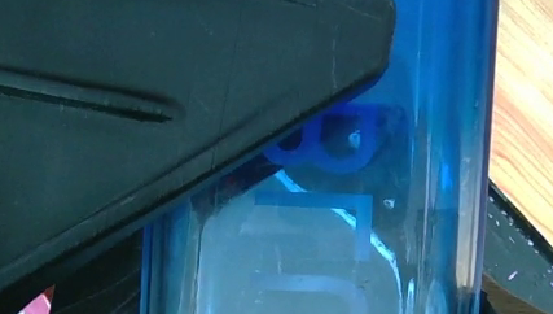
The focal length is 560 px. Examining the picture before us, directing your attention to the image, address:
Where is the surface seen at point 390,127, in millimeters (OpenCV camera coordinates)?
(17, -4, 81)

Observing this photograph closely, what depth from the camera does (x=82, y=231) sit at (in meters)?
0.08

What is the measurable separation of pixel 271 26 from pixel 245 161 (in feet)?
0.06

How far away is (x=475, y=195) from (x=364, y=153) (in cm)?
1.8

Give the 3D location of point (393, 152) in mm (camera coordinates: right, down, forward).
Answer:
(17, -1, 81)

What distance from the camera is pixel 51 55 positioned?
0.292 ft

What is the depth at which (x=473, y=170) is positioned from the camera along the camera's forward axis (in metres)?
0.08

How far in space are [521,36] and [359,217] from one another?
270 mm

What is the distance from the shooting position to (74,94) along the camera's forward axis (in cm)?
8.6

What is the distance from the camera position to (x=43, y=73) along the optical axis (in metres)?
0.09

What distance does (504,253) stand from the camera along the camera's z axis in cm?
34.8

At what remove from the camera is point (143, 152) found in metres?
0.09

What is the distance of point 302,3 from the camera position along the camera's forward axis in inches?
3.04

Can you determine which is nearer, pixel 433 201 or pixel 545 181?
pixel 433 201

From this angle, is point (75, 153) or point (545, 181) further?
point (545, 181)

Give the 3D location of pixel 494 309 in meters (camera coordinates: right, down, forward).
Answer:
(0.036, 0.025, 0.089)

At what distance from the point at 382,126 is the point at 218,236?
0.03 m

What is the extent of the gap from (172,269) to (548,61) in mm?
277

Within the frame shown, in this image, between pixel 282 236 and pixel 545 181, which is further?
pixel 545 181

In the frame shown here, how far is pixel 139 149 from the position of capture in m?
0.09

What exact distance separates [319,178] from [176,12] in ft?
0.10
